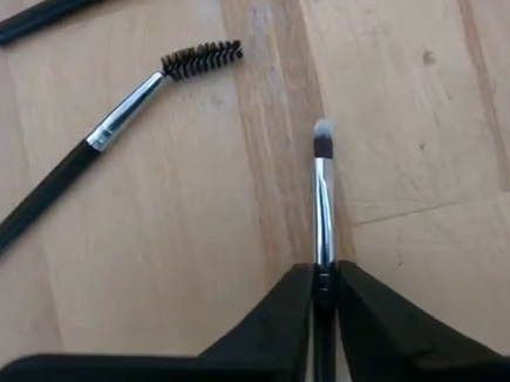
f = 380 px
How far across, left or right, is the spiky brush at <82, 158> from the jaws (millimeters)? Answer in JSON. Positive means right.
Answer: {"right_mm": -70}
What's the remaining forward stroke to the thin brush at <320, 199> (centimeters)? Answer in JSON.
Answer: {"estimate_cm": 0.6}
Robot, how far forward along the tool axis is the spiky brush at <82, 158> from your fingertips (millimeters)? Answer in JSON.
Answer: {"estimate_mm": 14}
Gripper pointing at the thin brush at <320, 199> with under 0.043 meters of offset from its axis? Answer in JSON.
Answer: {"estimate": true}
